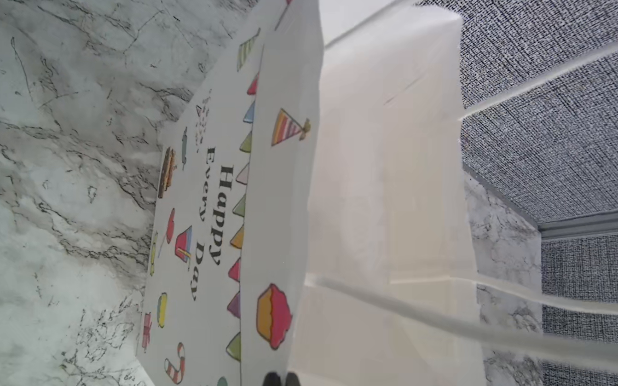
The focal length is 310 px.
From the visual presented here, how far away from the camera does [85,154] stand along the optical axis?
29.1cm

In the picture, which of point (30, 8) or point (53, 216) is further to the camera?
point (30, 8)

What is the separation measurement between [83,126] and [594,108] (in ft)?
2.452

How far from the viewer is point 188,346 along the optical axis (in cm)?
14.8

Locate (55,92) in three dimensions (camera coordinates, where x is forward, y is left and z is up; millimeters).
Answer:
(289, 253, 93)

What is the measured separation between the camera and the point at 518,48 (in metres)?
0.506

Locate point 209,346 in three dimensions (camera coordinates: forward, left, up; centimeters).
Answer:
(13.0, 4.5, -6.4)

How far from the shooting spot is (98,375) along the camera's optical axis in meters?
0.255

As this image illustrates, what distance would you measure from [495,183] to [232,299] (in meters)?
0.766

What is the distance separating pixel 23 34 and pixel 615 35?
70.9 centimetres

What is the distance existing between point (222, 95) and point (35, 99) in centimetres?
24.7

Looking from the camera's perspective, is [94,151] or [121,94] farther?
[121,94]

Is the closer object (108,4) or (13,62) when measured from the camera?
(13,62)

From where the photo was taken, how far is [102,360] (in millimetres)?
259

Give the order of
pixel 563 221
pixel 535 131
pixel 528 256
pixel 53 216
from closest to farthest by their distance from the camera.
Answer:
pixel 53 216, pixel 535 131, pixel 528 256, pixel 563 221

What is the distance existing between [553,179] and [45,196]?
892mm

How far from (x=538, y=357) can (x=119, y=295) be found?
0.815 m

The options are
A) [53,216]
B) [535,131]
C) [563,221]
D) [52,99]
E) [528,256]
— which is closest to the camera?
[53,216]

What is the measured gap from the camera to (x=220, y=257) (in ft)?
0.440

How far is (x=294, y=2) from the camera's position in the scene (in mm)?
124

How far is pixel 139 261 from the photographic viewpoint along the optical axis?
297mm

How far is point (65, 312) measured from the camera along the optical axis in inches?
9.93

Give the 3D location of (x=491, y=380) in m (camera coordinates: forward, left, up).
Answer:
(0.579, -0.331, -0.323)
